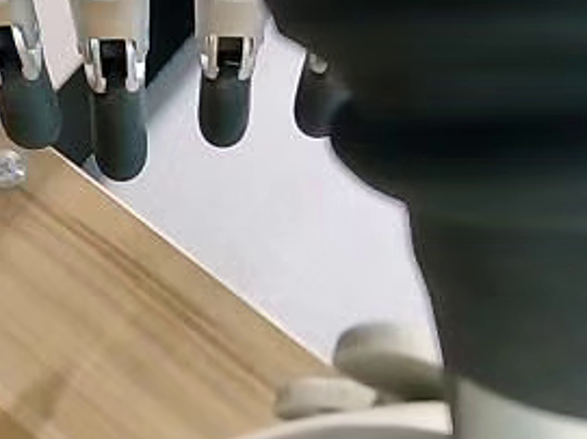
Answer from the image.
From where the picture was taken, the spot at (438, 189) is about 0.06 metres away.
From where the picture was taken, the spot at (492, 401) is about 0.06 metres away.
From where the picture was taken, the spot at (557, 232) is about 0.05 metres away.
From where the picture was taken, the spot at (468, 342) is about 0.06 metres away.
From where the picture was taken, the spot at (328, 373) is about 0.14 metres away.
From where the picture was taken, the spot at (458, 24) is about 0.05 metres away.
